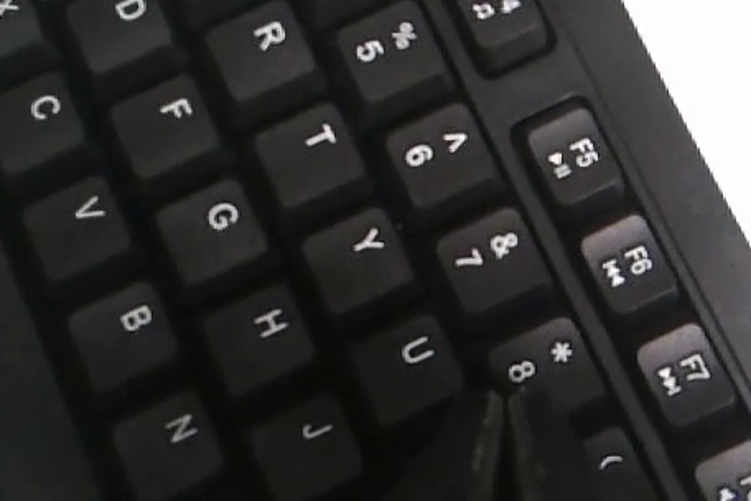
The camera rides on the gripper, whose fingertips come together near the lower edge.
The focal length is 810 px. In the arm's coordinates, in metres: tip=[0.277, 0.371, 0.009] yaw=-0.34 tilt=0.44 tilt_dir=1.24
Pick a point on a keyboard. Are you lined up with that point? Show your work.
Keyboard: pixel (310, 167)
Going straight down, the gripper lands at: (503, 487)
Error right in the image ≈ -0.031 m
Error up in the image ≈ 0.049 m
Image right, in the arm's axes = (cos(yaw), sin(yaw)) = (cos(-0.34), sin(-0.34)) = (0.943, -0.333)
Image up, in the arm's axes = (-sin(yaw), cos(yaw)) = (0.333, 0.943)
Move = error right × image right + error up × image up = -0.031 × (0.943, -0.333) + 0.049 × (0.333, 0.943) = (-0.013, 0.057) m
New position = tip + move = (0.277, 0.371) + (-0.013, 0.057) = (0.264, 0.428) m
Distance to move = √((-0.013)² + 0.057²) = 0.058 m
Lined up (within 0.02 m)? 0.058 ≥ 0.02, so no
